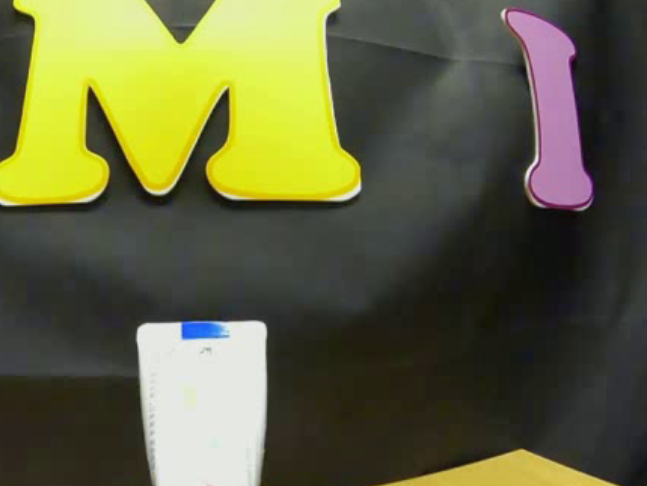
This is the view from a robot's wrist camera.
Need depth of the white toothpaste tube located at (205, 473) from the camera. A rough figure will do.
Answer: Its depth is about 12 centimeters.
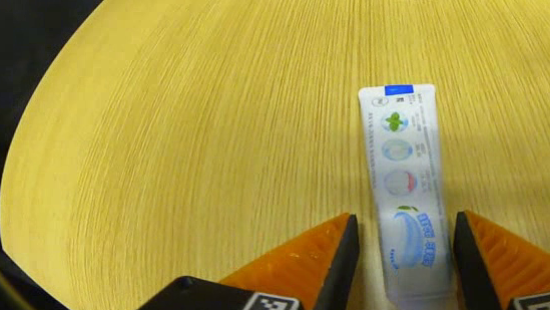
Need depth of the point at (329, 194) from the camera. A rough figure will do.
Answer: Its depth is about 17 centimeters.
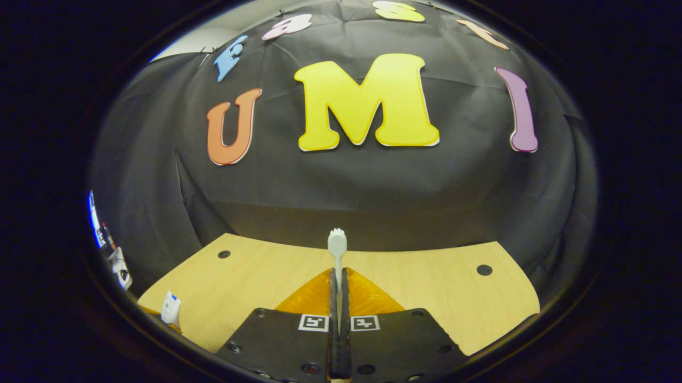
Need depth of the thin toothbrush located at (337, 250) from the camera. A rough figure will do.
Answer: Its depth is about 13 centimeters.
